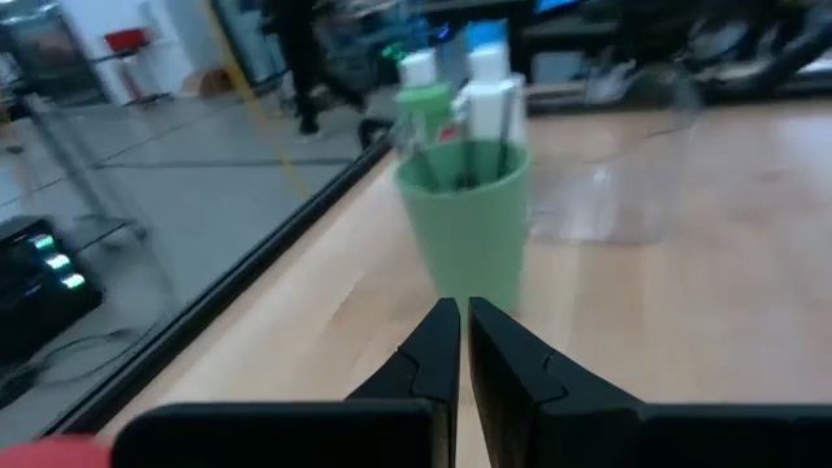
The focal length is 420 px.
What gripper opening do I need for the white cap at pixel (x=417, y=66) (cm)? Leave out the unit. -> 3.2
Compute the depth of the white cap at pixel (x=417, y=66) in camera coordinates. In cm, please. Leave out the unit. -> 36.3
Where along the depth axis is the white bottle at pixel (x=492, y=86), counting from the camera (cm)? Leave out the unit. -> 34.0
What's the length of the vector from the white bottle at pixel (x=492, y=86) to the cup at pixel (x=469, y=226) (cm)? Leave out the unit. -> 15.0
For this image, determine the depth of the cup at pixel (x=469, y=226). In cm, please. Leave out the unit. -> 25.1
